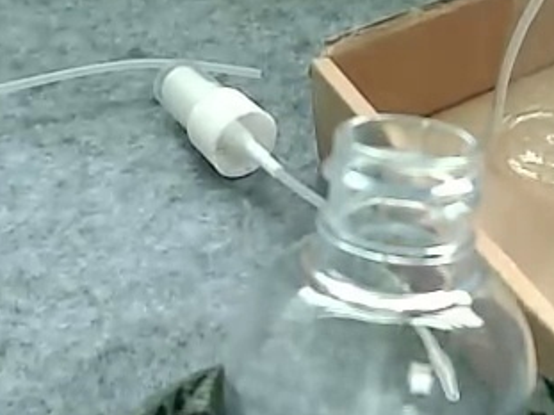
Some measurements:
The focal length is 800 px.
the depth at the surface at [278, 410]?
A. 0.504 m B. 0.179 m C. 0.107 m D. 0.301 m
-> C
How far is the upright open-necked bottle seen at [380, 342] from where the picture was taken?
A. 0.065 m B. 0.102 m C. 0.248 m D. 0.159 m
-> B
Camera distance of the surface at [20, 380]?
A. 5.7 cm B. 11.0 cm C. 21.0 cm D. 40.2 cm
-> C
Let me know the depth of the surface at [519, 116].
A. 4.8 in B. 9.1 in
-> B
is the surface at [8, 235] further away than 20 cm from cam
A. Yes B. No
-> A
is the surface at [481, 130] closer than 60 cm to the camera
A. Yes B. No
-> A
